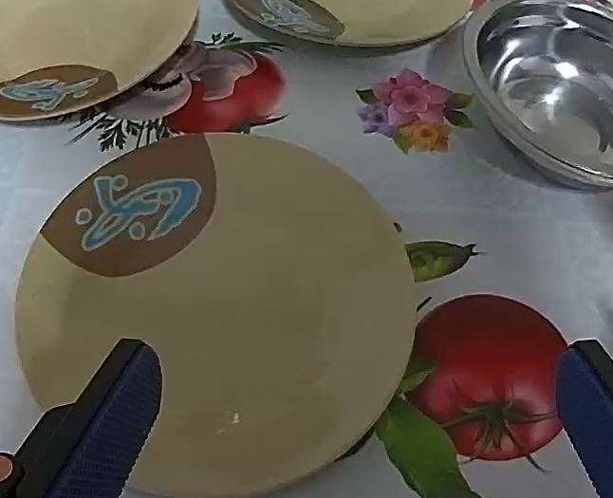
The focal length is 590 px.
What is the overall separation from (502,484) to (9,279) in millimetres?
206

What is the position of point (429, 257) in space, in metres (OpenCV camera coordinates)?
(0.049, 0.004, 0.233)

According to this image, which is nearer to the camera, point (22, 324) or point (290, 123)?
point (22, 324)

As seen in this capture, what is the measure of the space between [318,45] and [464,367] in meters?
0.186

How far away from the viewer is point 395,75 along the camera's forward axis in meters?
0.289

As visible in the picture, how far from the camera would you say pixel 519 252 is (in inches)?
9.25

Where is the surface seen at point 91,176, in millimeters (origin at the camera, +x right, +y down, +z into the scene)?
(-91, -29, 233)

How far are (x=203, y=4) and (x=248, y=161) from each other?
13.5 centimetres

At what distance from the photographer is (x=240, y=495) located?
6.77 inches

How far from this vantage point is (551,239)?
0.239 meters

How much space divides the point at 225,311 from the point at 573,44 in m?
0.227

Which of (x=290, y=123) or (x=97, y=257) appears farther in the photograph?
(x=290, y=123)

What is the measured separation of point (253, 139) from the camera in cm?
24.6

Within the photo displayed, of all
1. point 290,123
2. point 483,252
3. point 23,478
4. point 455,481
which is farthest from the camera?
point 290,123

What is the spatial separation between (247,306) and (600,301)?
14.5 cm

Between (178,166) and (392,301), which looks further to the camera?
(178,166)

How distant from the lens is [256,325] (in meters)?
0.212

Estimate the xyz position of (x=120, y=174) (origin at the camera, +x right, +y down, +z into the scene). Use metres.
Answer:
(-0.078, -0.030, 0.235)

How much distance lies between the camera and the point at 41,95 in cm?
25.6

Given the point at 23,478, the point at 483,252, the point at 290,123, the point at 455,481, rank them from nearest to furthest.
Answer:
the point at 23,478 → the point at 455,481 → the point at 483,252 → the point at 290,123

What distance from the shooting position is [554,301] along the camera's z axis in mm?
223

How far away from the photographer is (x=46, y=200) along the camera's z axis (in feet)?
0.795

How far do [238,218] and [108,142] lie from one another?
0.079 meters
